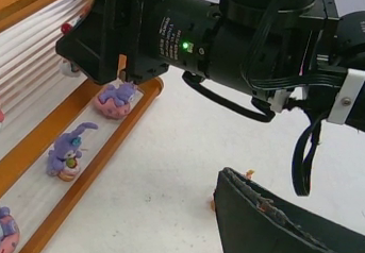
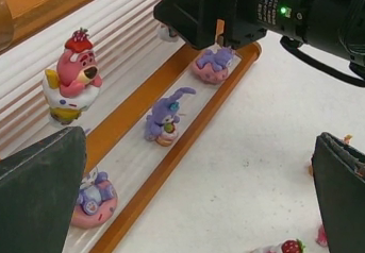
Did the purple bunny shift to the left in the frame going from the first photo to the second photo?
No
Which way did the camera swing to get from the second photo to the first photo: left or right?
Right
